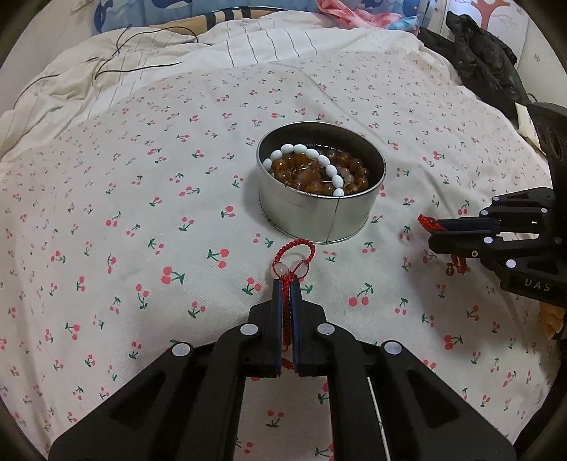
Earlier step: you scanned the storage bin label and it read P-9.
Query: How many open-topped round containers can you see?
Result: There is one open-topped round container.
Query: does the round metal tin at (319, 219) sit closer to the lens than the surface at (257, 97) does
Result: Yep.
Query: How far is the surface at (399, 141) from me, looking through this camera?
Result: Its depth is about 8.6 in.
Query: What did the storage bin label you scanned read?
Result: P-9
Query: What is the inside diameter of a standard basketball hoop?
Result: 18 inches (about 46 cm)
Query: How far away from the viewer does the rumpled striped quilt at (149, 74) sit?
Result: Somewhere near 13.2 in.
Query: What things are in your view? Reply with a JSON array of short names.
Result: ["round metal tin", "brown beads", "string of white beads", "red cord", "cherry-print sheet", "white striped fabric", "black cable", "pink cloth", "crumpled black item", "black gripper parts"]
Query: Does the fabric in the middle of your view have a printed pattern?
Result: Yes, it does.
